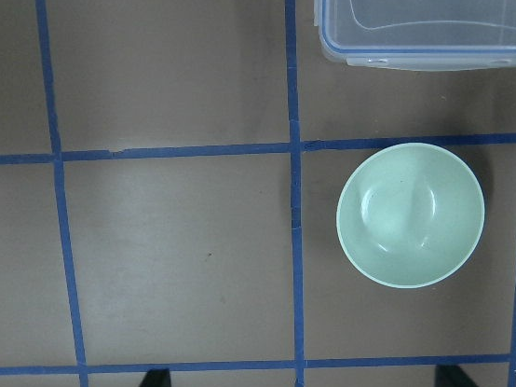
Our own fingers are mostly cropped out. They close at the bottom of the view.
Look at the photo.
[request] How much lateral travel brings the tool tip in line with the green bowl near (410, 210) in inches?
[reply] 5.2 inches right.
[request] In gripper-forward terms, how far away is the green bowl from the tips in inches?
[reply] 11.5 inches.
